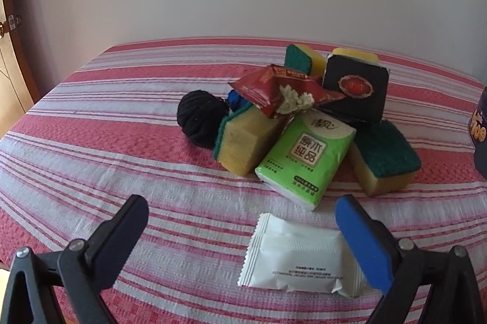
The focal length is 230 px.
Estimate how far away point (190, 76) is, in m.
0.351
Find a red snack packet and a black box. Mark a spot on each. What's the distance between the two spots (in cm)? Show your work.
Red snack packet: at (279, 90), depth ≈ 15.0 cm
Black box: at (363, 82), depth ≈ 16.0 cm
Offset in the image plane ≈ 7.3 cm
Depth offset = 16.0 − 15.0 = 1.0 cm
Total distance = √(offset in the image plane² + depth offset²) = √(7.3² + 1.0²) = 7.4 cm
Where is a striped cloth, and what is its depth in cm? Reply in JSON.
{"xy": [104, 138], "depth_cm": 23.6}
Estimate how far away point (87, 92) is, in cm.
33.9
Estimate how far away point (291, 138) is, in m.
0.166
